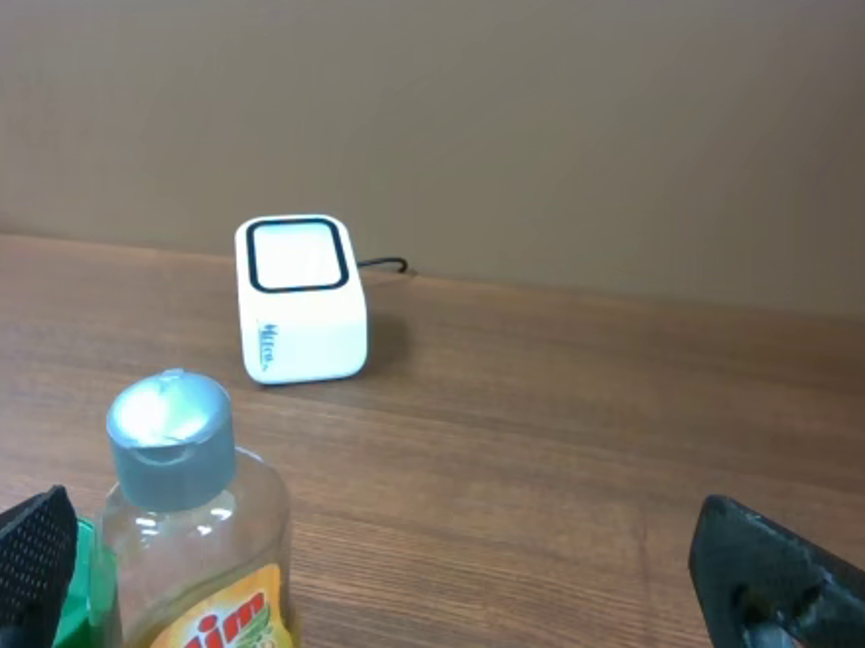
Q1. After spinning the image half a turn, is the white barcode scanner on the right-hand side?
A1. yes

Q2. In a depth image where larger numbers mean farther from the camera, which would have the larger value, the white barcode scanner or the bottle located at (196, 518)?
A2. the white barcode scanner

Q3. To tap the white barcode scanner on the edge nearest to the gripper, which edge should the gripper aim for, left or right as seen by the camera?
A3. right

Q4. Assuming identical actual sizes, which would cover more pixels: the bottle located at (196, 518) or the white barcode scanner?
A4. the bottle

